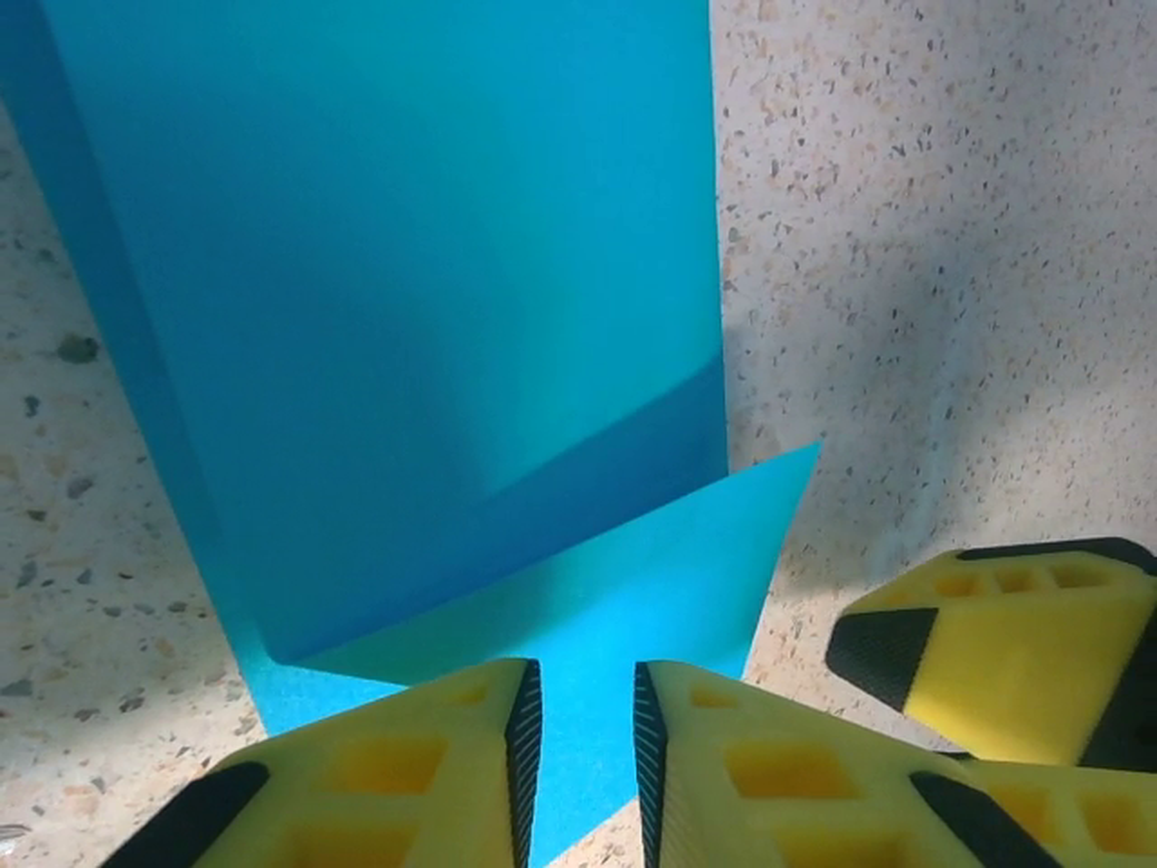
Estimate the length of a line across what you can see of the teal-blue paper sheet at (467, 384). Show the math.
Real span ≈ 9.6 cm
Opposite edges: (155, 461), (719, 323)
Span in the image = √((719 − 155)² + (461 − 323)²) = 581 px
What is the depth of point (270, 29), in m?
0.08
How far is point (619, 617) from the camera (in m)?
0.13
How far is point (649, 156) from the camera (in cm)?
11.6
